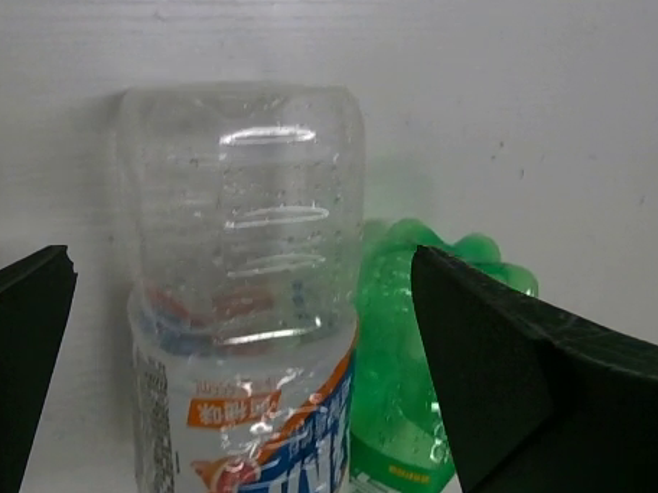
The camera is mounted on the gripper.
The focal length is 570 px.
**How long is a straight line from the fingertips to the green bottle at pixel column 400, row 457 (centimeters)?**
9.7 cm.

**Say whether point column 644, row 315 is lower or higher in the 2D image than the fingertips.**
Lower.

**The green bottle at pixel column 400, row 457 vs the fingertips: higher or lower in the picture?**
Lower.

